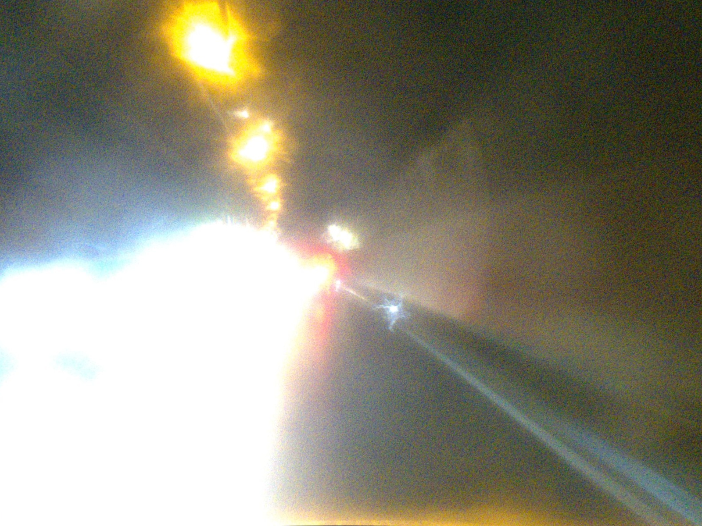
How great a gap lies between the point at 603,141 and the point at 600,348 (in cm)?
255

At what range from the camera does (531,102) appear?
37.1ft

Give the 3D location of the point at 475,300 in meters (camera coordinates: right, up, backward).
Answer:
(2.75, -0.78, -15.74)

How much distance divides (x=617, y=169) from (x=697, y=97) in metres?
1.90

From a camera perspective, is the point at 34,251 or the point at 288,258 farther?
the point at 288,258

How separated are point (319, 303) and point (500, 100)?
1705 centimetres

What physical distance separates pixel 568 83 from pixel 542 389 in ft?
14.2

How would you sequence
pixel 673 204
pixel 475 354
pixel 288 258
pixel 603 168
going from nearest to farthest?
pixel 673 204 < pixel 603 168 < pixel 475 354 < pixel 288 258

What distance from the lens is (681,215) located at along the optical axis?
7.46 meters

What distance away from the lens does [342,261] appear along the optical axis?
28716 millimetres

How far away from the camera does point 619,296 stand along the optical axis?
28.8 ft

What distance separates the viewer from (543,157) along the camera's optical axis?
11.7 metres

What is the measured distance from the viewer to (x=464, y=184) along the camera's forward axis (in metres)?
17.4

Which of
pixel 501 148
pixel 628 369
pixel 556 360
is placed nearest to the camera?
pixel 628 369

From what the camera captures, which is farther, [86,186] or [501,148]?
[86,186]

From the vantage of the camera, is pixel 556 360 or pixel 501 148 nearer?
pixel 556 360

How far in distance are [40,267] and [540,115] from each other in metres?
12.3

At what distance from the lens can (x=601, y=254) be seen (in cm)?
967

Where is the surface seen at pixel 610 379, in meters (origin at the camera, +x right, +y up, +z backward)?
(3.10, -1.34, -8.56)

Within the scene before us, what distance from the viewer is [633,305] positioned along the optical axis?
8302mm

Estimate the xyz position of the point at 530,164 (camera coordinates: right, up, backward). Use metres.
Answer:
(3.12, 1.63, -12.36)

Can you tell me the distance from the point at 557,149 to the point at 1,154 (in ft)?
36.8

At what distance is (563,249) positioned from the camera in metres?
10.6
